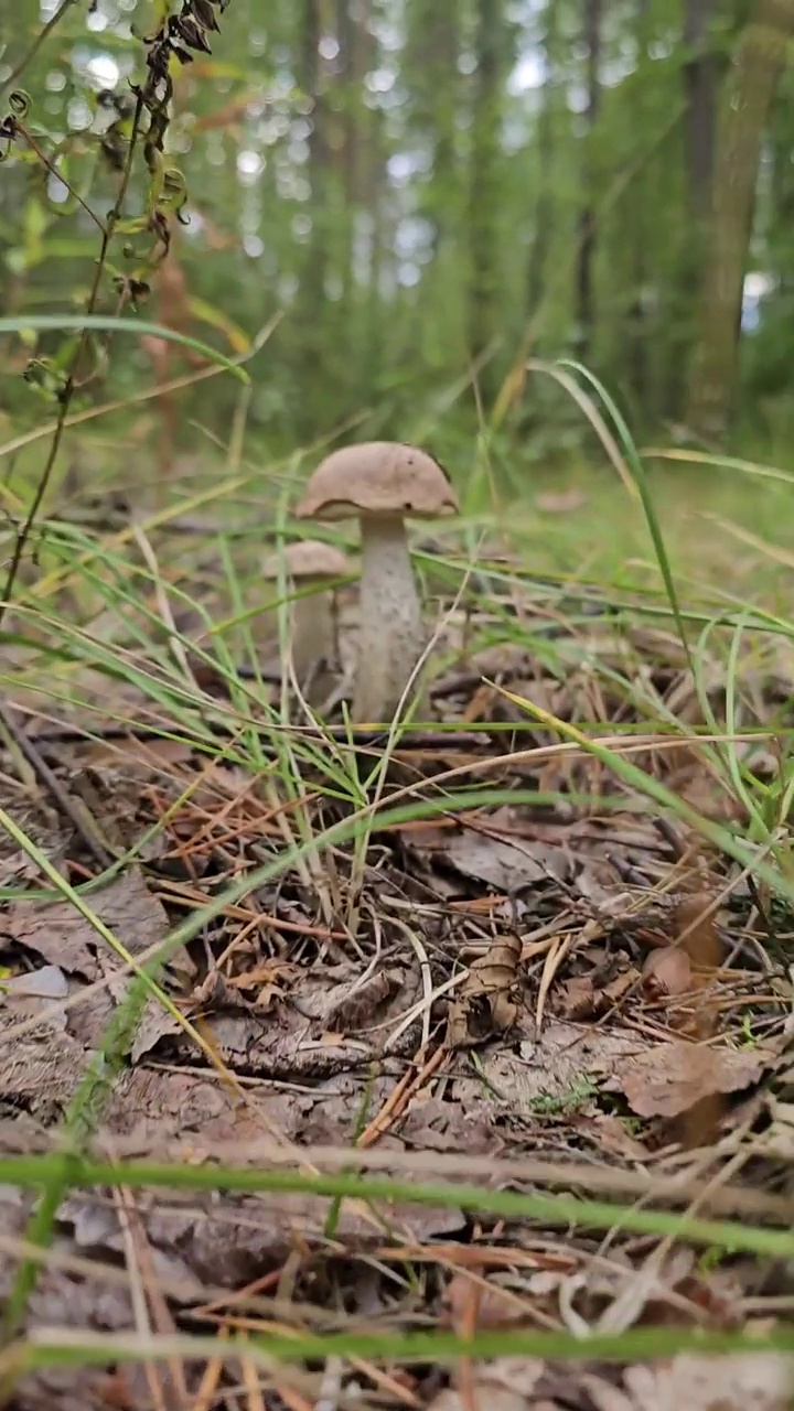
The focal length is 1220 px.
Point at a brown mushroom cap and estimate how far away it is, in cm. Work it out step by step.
Location: (377, 484)
Endpoints: (307, 485), (448, 482)
Span in the image = √((448 − 307)² + (485 − 482)²) = 141 px
Physical span ≈ 5.6 cm
Distance from the camera = focal length × physical span / span in the image = 1220 × 5.6 / 141 = 48.5 cm
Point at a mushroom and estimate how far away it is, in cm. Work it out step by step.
Location: (383, 555)
Endpoints: (377, 442), (388, 719)
Span in the image = √((388 − 377)² + (719 − 442)²) = 277 px
Physical span ≈ 11.5 cm
Distance from the camera = focal length × physical span / span in the image = 1220 × 11.5 / 277 = 50.6 cm
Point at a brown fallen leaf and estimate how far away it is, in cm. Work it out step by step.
Location: (684, 1076)
Endpoints: (608, 1087), (769, 1059)
Span in the image = √((769 − 608)² + (1087 − 1059)²) = 163 px
Physical span ≈ 4.6 cm
Distance from the camera = focal length × physical span / span in the image = 1220 × 4.6 / 163 = 34.4 cm
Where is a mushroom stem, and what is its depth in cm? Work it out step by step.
Location: (386, 620)
Endpoints: (382, 720), (390, 515)
Span in the image = √((390 − 382)² + (720 − 515)²) = 205 px
Physical span ≈ 8.7 cm
Distance from the camera = focal length × physical span / span in the image = 1220 × 8.7 / 205 = 51.8 cm
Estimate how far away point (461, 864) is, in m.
0.44
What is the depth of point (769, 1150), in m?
0.31
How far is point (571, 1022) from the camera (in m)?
0.38
